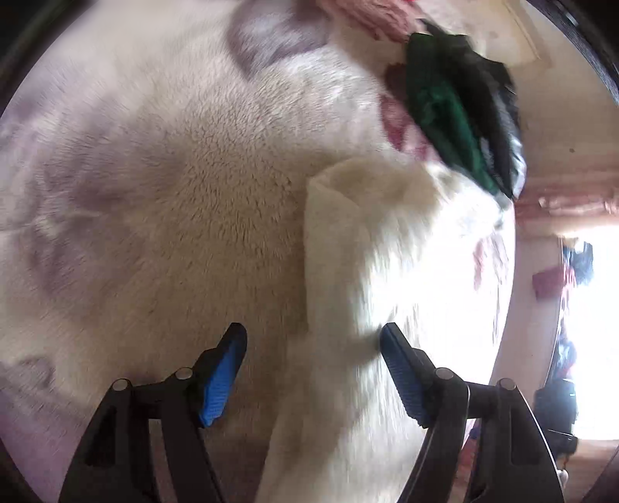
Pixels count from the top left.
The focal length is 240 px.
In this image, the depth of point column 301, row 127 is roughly 14.1 cm.
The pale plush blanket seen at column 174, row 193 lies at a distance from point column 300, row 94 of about 11.1 cm.
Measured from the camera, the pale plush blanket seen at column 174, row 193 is 10.5 cm away.
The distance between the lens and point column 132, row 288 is 9.4 cm.
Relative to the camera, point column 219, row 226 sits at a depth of 11.8 cm.
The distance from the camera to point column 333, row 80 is 15.7 cm.
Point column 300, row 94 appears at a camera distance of 14.2 cm.
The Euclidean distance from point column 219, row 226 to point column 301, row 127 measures 8.5 cm.
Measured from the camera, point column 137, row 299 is 9.6 cm away.
